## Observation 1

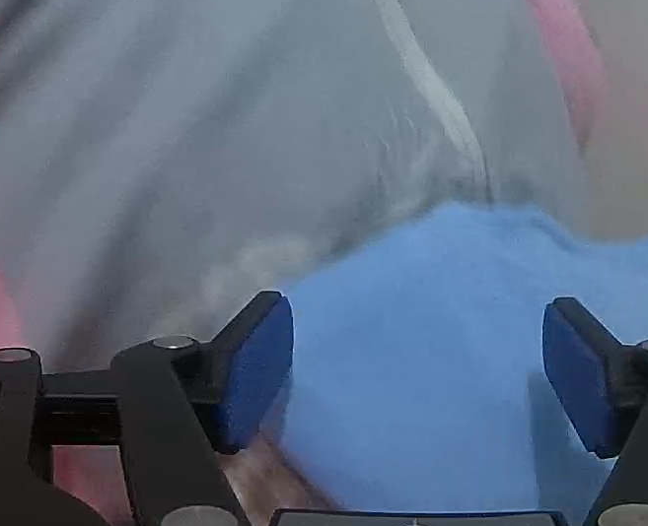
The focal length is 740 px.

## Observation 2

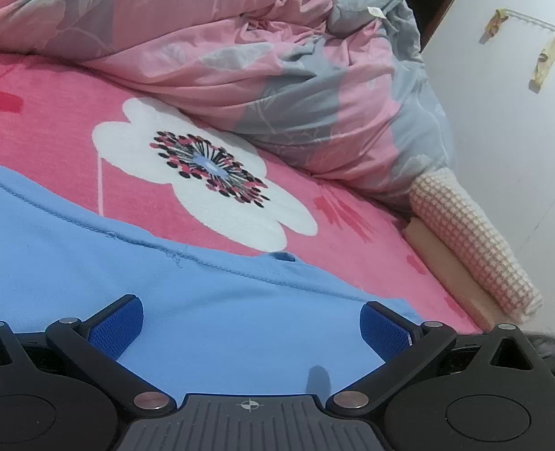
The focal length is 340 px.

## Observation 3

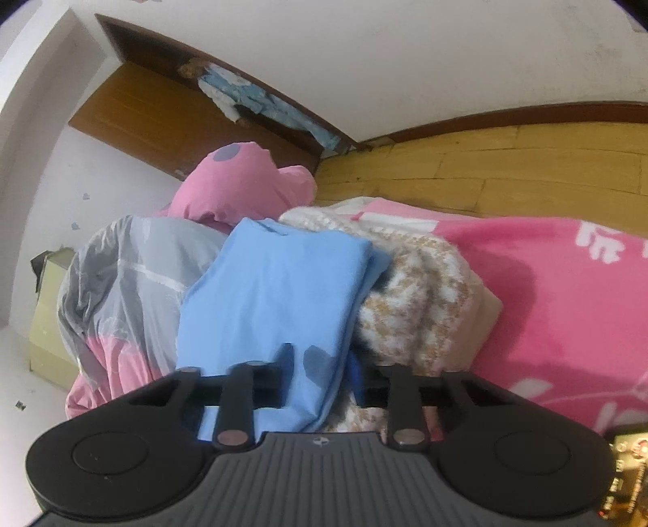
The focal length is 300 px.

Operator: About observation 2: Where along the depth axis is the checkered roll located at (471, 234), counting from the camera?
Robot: Depth: 45.9 centimetres.
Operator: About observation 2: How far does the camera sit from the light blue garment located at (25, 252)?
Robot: 11.7 centimetres.
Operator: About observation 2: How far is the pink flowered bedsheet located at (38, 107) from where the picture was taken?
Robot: Close to 23.7 centimetres.
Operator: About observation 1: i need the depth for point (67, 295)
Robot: 19.0 centimetres, roughly.
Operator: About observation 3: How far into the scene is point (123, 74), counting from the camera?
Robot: I'd estimate 151.8 centimetres.
